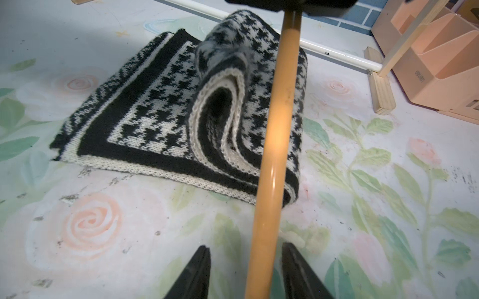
Give the end-effector-frame move to the black-and-white houndstooth scarf, all three parts.
=> left 74 mm / up 40 mm / forward 111 mm
